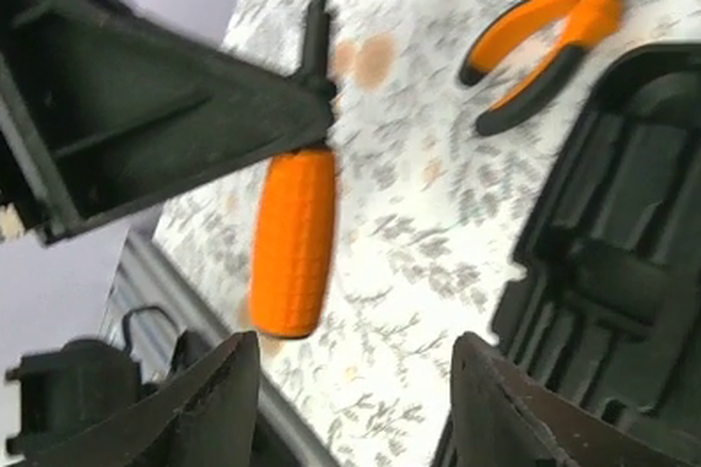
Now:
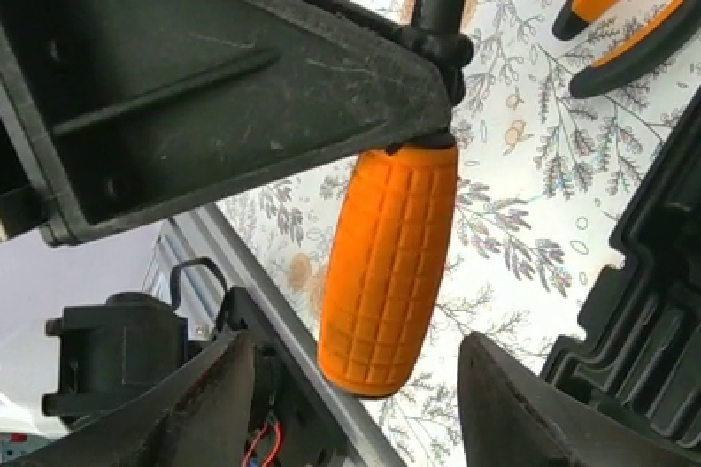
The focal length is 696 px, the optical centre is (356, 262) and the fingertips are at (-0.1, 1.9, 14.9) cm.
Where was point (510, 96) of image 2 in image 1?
[426, 138]
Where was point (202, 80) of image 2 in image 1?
[158, 115]
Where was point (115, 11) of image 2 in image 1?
[93, 72]
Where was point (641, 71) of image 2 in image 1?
[532, 112]
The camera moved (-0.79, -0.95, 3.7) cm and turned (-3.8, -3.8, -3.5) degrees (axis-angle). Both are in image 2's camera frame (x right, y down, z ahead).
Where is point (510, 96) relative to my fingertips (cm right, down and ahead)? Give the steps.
Same point in image 1: (426, 138)
Lens distortion: small
Without the rotation = (426, 138) rotated by (3.8, 3.8, 3.5) degrees = (483, 94)
Disparity in x = 483 - 510 = -27 px
Pixels from centre = 483 - 356 = 127 px
Depth = (focal length · move right - pixels from centre · move ahead) / disparity = (696 · (-0.79) - 127 · 3.7) / (-27) = (-549.84 - 469.9) / (-27) = -1019.74 / (-27) = 37.8 cm
Right of the camera = (x - centre x) · depth / focal length = (510 - 356) · 37.8 / 696 = 8.4 cm
Down from the camera = (y - centre y) · depth / focal length = (96 - 262) · 37.8 / 696 = -9.0 cm
From the fingertips = (right, down, depth) - fingertips = (8.4, -9.0, 37.8) - (-0.1, 1.9, 14.9) = (8.5, -10.9, 22.9) cm
Would the fingertips close on that exact spot? no
